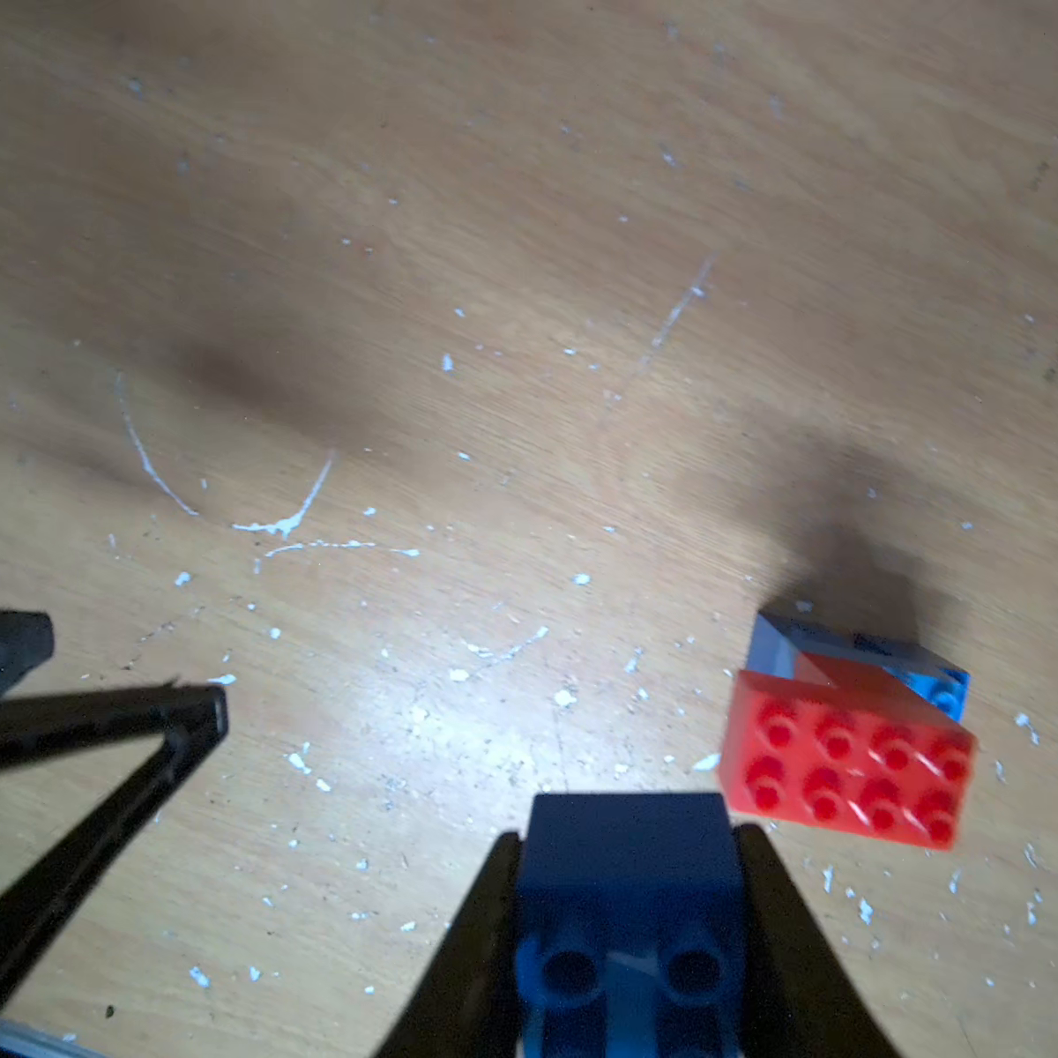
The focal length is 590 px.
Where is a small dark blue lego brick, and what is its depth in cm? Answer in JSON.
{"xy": [629, 880], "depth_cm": 7.3}
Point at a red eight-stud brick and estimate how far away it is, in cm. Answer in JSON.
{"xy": [853, 778], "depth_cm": 15.9}
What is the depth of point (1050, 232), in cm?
26.1
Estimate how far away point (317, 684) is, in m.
0.27
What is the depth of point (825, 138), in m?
0.26
